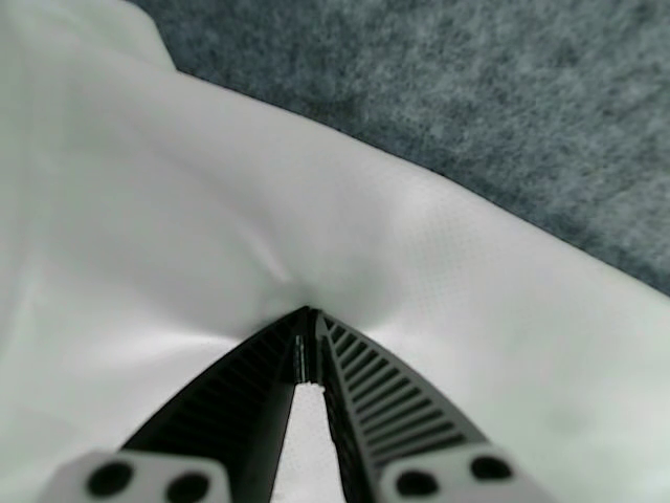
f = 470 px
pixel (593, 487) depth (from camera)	14.8 cm
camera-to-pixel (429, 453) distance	8.0 cm
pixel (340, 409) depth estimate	9.4 cm
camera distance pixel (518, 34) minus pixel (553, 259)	-2.1 cm
